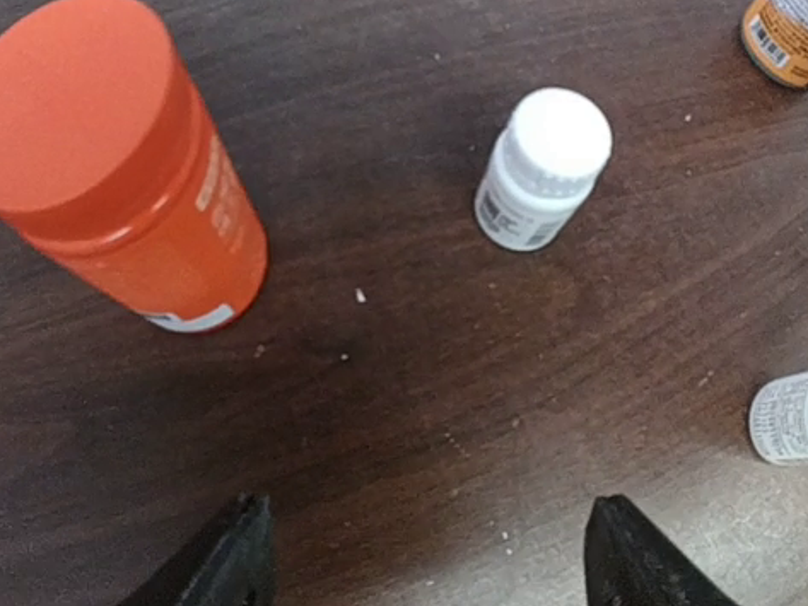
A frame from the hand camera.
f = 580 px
- Which direction, left or right, would the lid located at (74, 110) travel in this view if relocated to the gripper's other side?
= right
- After exchanging the two side halves of this picture, would the right half contain the lid?
= yes
